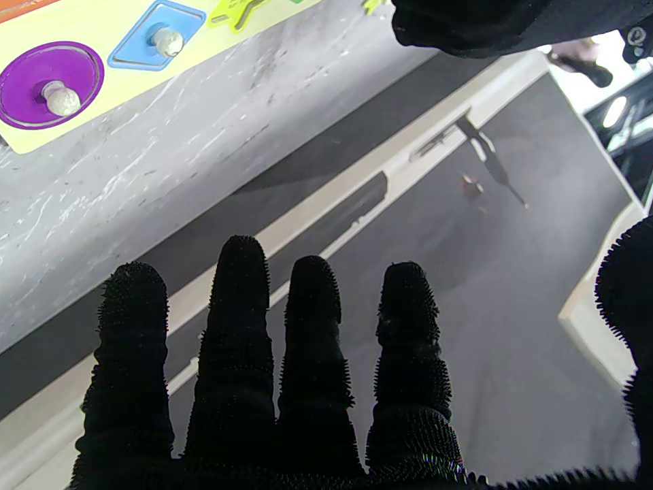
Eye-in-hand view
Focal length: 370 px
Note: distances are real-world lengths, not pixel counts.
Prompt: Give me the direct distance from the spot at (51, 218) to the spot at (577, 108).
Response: The distance from the spot at (51, 218) to the spot at (577, 108) is 1.226 meters.

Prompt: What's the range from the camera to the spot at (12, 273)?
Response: The camera's distance to the spot at (12, 273) comes out to 0.271 meters.

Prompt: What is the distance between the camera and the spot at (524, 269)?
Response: Relative to the camera, the spot at (524, 269) sits at a depth of 0.803 meters.

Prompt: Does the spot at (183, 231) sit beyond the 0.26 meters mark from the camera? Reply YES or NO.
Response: YES

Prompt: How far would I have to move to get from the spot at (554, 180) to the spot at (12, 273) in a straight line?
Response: The distance separating the spot at (554, 180) and the spot at (12, 273) is roughly 1.033 meters.

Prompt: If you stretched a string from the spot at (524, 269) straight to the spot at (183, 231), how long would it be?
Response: A string stretched from the spot at (524, 269) to the spot at (183, 231) would measure 0.686 meters.

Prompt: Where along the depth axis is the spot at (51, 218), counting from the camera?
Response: Along the camera's viewing axis, the spot at (51, 218) is 0.252 meters out.

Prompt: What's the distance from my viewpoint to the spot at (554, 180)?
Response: The camera's distance to the spot at (554, 180) comes out to 0.917 meters.

